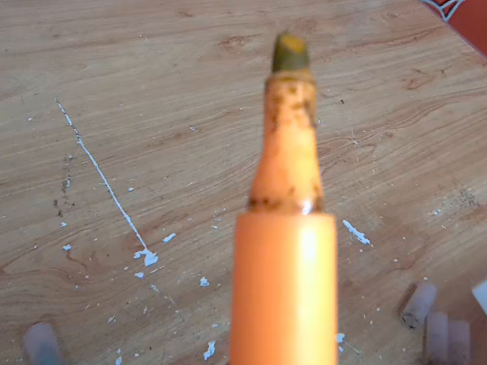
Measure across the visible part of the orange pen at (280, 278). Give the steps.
Real span ≈ 1.4 cm
Edge pixels: (233, 278), (335, 278)
Span in the image = 335 − 233 = 102 px
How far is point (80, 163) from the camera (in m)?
0.336
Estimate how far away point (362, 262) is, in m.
0.337
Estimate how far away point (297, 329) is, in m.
0.050
